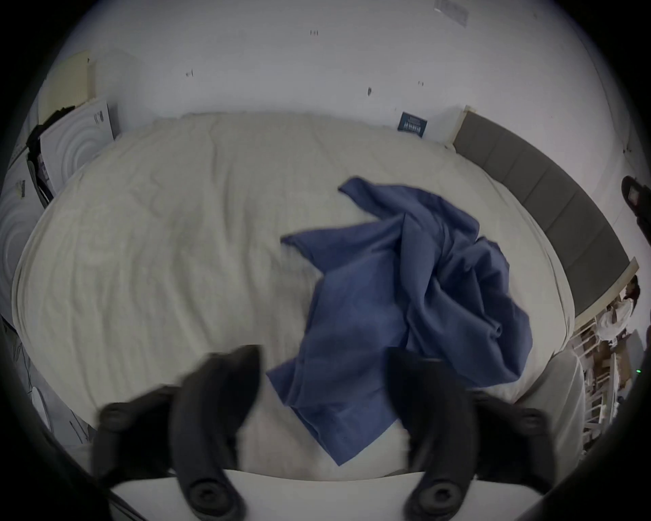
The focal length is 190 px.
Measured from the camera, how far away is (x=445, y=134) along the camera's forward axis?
0.908 m

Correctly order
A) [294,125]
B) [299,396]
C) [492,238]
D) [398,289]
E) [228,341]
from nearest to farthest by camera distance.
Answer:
[299,396] < [228,341] < [398,289] < [492,238] < [294,125]

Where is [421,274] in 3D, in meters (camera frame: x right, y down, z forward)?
(0.096, 0.013, 0.178)

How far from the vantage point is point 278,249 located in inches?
8.34

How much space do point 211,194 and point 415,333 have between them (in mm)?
319

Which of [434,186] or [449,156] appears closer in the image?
[434,186]

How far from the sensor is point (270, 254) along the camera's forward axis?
20.7cm

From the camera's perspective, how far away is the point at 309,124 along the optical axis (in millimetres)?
560

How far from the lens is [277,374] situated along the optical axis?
0.424 ft

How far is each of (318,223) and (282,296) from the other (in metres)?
0.112

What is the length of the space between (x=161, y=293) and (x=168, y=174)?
0.275 metres

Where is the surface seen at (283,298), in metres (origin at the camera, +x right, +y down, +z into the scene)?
(-0.040, 0.035, 0.178)

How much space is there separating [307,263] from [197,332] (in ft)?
0.431

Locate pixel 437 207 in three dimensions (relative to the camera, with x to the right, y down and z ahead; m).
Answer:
(0.200, -0.096, 0.299)

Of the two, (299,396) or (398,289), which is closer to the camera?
(299,396)

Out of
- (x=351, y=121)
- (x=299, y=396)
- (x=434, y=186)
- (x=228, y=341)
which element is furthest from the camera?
(x=351, y=121)

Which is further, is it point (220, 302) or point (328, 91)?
point (328, 91)

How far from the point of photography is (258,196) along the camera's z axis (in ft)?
0.854

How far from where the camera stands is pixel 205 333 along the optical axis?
0.463 ft

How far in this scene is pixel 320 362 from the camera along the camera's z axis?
13.6cm

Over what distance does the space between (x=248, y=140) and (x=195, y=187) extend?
222mm

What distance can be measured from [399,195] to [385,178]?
0.100 m

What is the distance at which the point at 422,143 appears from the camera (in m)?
0.719
